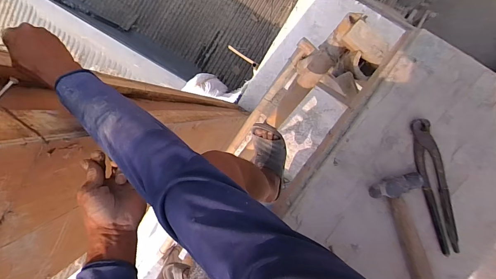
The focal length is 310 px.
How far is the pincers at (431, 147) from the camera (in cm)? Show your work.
Endpoints: (416, 119), (450, 253)
Actual size ~ 21.5 cm
Size in pixels = sqrt((450 - 416)**2 + (253 - 119)**2) = 138 px
Depth = focal length * actual size / size in pixels = 310 * 21.5 / 138 = 48.3 cm
